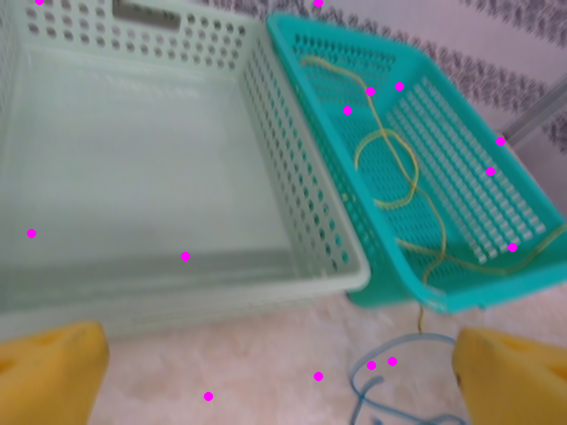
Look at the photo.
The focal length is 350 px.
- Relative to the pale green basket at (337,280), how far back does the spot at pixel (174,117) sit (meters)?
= 0.143
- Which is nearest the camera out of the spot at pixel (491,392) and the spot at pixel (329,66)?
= spot at pixel (491,392)
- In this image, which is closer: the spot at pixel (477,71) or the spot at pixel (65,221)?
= spot at pixel (65,221)
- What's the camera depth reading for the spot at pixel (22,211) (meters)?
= 0.260
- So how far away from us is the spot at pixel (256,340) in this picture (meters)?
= 0.275
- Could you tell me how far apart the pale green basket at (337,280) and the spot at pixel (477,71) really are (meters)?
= 0.565
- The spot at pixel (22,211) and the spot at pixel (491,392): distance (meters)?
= 0.304
